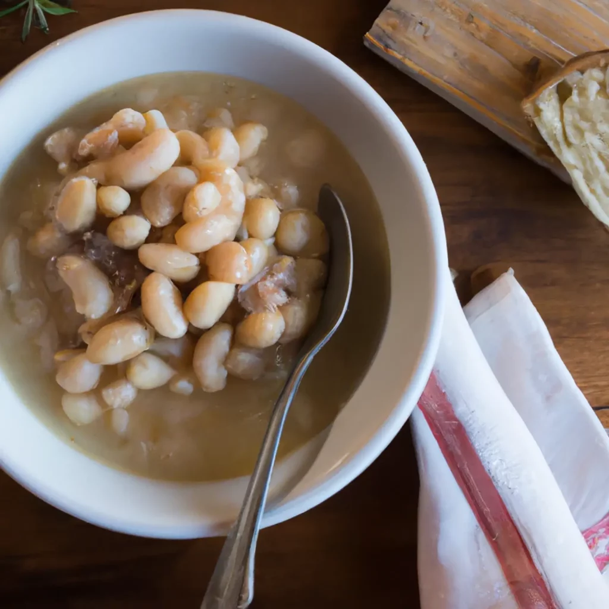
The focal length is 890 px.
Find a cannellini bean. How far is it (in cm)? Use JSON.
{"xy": [219, 216], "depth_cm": 24.1}
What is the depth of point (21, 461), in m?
0.232
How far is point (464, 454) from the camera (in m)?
0.277
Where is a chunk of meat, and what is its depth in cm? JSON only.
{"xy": [270, 286], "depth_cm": 25.4}
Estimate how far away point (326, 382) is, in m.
0.259
